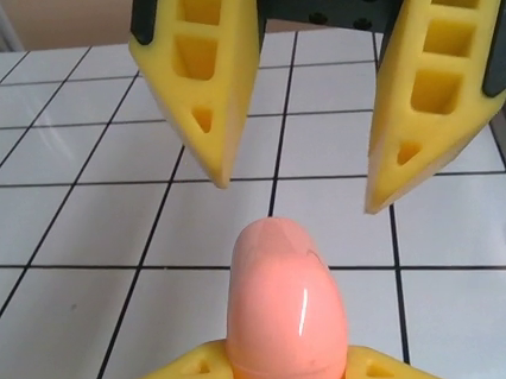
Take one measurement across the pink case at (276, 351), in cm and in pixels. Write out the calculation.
Real span ≈ 2.0 cm
Edge pixels: (226, 351), (347, 351)
Apparent span = 347 - 226 = 121 px
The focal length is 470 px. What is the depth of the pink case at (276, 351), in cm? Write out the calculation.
Distance from the camera = focal length · real span / apparent span = 470 · 2.0 / 121 = 7.8 cm
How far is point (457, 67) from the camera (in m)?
0.107
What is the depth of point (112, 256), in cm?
38.6
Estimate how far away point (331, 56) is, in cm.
57.0
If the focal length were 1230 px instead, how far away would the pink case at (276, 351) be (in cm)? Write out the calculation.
Distance from the camera = focal length · real span / apparent span = 1230 · 2.0 / 121 = 20.3 cm
